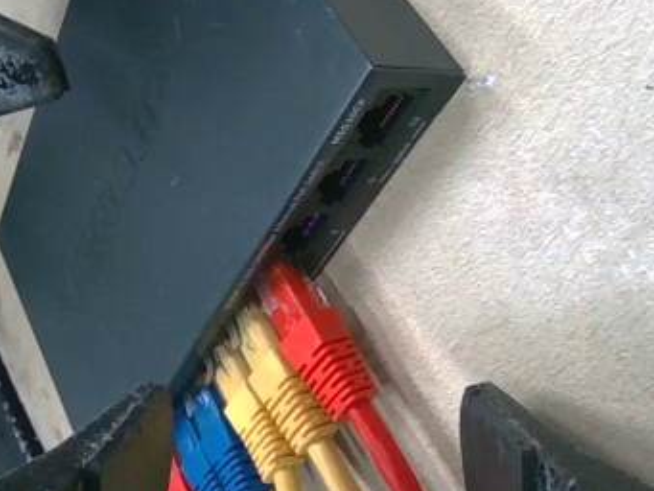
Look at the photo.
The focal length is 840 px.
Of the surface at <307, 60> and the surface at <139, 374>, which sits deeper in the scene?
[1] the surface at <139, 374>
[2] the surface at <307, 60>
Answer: [1]
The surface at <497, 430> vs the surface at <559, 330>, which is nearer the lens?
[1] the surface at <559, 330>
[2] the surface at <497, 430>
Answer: [2]
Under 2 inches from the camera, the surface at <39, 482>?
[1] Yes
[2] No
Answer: [2]
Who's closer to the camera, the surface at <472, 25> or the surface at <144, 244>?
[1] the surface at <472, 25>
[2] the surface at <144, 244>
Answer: [1]
